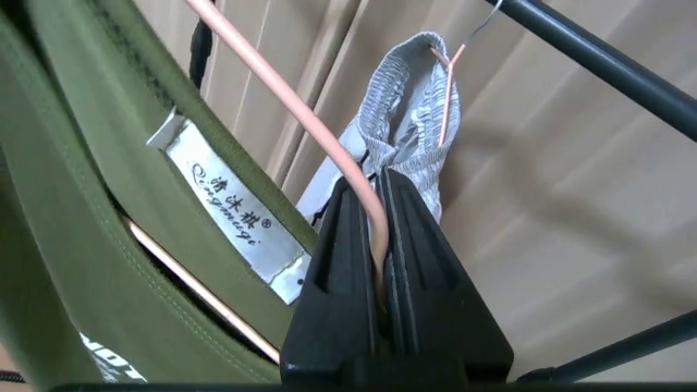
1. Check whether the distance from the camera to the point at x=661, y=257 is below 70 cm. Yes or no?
yes
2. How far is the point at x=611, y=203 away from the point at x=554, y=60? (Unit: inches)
My estimate is 8.8 in.
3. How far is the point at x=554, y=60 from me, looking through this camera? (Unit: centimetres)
The camera is 47.6 cm from the point at x=554, y=60.
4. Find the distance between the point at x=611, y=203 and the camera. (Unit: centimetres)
That's 51.1 cm.
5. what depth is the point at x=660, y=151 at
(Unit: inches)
17.7 in from the camera.
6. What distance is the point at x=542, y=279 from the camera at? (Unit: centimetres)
63.1 cm.
